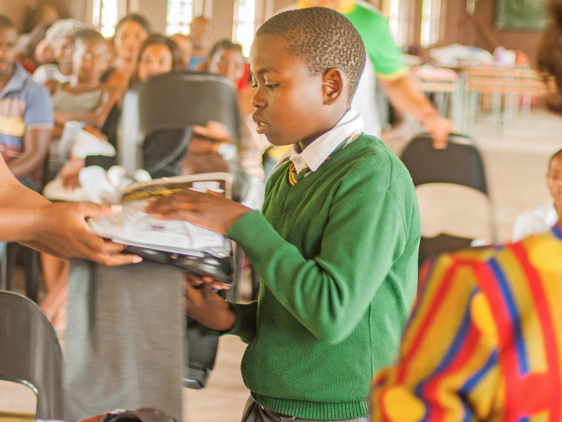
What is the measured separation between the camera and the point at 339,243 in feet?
3.09

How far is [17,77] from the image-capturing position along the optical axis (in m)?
3.37

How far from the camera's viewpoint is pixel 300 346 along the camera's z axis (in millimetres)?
1043

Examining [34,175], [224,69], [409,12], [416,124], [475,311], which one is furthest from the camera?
[409,12]

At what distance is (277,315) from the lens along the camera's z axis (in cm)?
108

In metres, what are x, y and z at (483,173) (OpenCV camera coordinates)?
(0.79, -0.15, 2.71)

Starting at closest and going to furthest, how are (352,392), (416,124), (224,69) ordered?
(352,392), (224,69), (416,124)

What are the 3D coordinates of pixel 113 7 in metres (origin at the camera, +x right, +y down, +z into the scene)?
(-3.45, -4.19, 14.58)

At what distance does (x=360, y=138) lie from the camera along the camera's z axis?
1.10 metres

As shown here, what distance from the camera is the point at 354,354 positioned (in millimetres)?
1026

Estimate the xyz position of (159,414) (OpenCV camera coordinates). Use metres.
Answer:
(-0.15, 0.25, 0.88)

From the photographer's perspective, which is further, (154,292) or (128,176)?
(128,176)

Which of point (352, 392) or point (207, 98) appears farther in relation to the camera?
point (207, 98)

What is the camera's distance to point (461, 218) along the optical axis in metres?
5.74

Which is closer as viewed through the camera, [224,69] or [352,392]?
[352,392]

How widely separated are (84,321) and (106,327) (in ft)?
0.12

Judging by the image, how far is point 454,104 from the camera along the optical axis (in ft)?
31.3

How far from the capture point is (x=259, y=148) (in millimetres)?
3257

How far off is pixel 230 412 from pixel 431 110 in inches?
55.0

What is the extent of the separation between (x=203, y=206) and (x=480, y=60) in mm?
10572

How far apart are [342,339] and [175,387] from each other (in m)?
0.29

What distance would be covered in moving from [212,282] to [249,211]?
19cm

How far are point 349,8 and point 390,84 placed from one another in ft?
1.21
